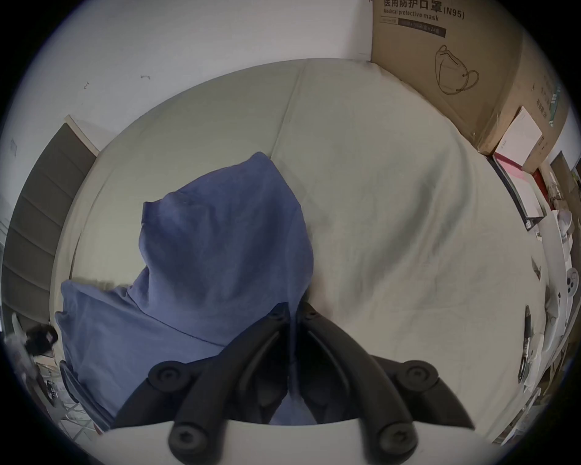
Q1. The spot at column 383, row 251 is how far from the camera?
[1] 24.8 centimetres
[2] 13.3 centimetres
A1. 2

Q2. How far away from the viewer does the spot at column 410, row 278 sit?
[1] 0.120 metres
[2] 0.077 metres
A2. 1

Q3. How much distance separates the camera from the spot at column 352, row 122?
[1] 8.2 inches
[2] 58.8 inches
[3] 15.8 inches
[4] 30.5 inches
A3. 1

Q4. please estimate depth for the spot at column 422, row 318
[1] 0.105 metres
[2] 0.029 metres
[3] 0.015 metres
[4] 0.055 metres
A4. 1

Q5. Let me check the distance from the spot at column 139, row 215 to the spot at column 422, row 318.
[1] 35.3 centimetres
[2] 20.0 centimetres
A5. 1

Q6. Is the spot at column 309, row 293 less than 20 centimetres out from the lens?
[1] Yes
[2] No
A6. 1

